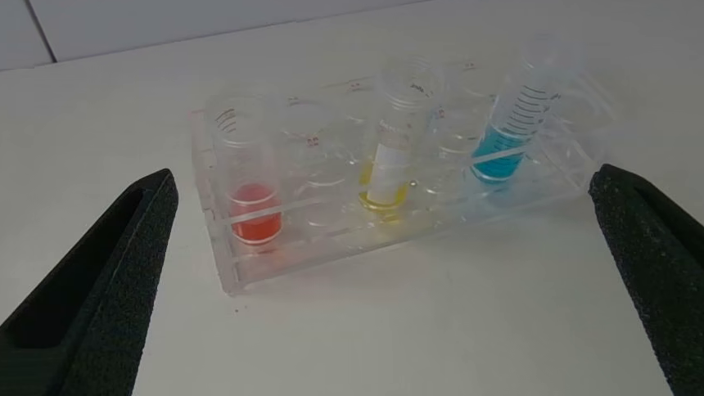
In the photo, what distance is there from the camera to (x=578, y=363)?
284 mm

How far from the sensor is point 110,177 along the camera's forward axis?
0.353m

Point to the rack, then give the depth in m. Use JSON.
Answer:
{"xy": [327, 249], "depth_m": 0.321}

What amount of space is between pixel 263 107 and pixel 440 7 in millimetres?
216

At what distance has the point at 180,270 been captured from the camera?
0.310 metres

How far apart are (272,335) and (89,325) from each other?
219mm

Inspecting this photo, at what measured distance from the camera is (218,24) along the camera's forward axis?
457 mm

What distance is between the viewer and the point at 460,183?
0.359 meters

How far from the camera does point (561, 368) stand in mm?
282

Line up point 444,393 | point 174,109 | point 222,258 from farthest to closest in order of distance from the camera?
point 174,109
point 222,258
point 444,393

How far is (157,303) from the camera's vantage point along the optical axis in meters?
0.295

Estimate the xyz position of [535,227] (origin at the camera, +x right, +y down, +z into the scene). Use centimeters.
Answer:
(11.8, 1.9, 34.1)

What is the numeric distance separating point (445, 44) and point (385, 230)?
213mm

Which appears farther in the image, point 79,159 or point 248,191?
point 79,159

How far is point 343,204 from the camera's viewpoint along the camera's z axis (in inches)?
13.36

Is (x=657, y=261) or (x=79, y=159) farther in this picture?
(x=79, y=159)

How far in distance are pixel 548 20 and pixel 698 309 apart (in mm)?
474

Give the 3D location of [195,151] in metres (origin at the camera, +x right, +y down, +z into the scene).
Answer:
(-0.110, -0.033, 0.369)
